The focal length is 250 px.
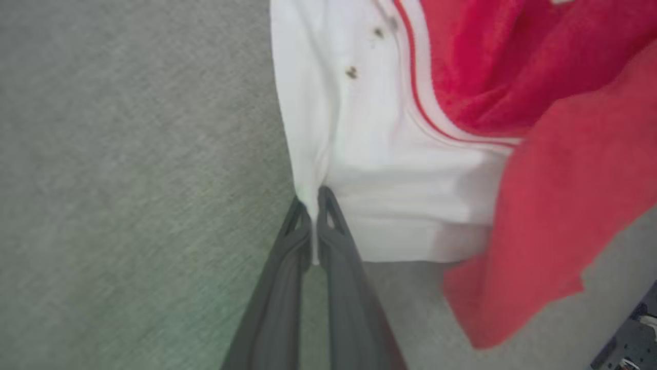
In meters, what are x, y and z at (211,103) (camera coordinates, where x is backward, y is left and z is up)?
(-0.102, 0.047, 0.030)

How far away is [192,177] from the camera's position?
99 millimetres

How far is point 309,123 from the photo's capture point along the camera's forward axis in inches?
3.76

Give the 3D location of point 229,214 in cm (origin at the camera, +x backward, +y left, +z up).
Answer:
(-9.9, 3.9, -1.4)

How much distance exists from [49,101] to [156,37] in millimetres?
52

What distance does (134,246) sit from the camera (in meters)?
0.096

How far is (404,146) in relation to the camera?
9.6 centimetres

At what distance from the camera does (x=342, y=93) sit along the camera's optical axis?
92 millimetres

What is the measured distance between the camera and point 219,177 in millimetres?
100

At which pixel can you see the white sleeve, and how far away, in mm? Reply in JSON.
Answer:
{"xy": [389, 154], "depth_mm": 94}

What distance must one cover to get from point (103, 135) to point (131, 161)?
1.6 cm

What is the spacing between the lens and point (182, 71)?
10.3cm

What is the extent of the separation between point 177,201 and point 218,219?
1.8 cm

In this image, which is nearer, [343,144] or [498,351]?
[343,144]

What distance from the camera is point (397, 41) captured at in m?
0.100

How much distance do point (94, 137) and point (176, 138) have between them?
0.034 meters
